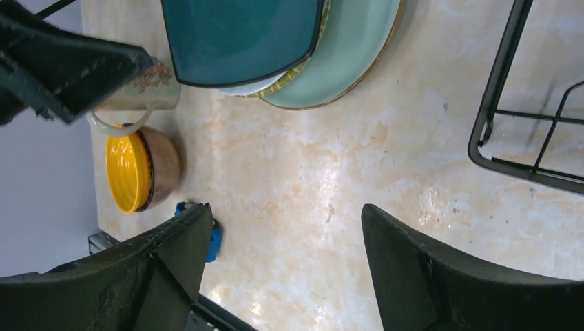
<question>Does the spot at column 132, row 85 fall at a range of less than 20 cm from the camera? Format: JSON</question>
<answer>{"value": false}</answer>
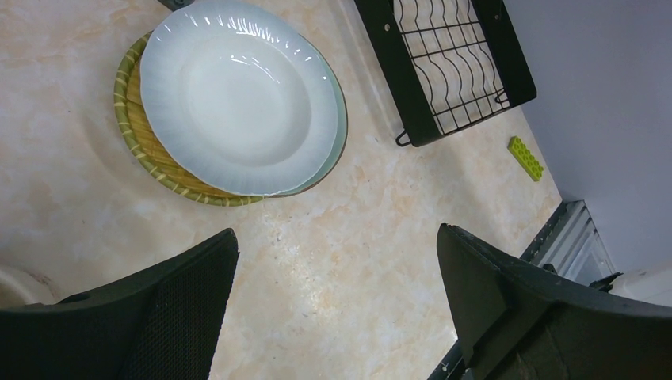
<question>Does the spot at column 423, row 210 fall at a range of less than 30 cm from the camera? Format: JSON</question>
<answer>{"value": false}</answer>
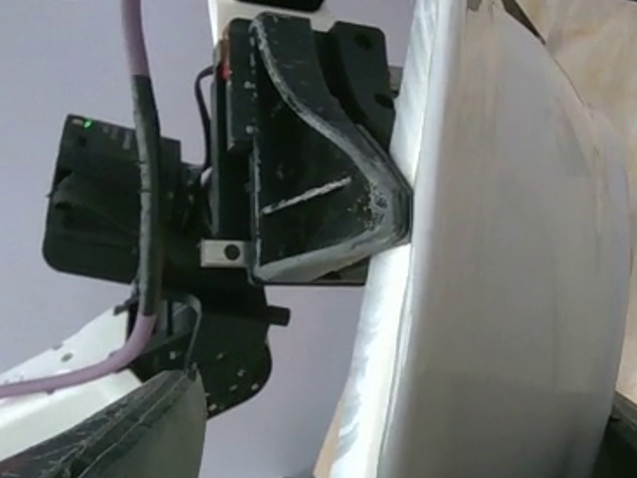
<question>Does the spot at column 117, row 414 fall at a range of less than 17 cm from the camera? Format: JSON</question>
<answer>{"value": true}</answer>
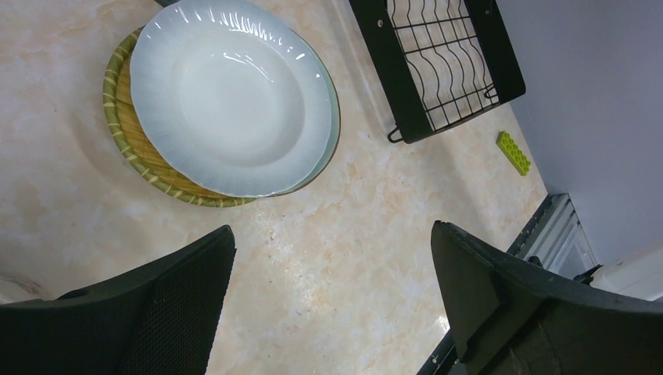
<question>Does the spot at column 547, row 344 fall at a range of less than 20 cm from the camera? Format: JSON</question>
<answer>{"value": true}</answer>
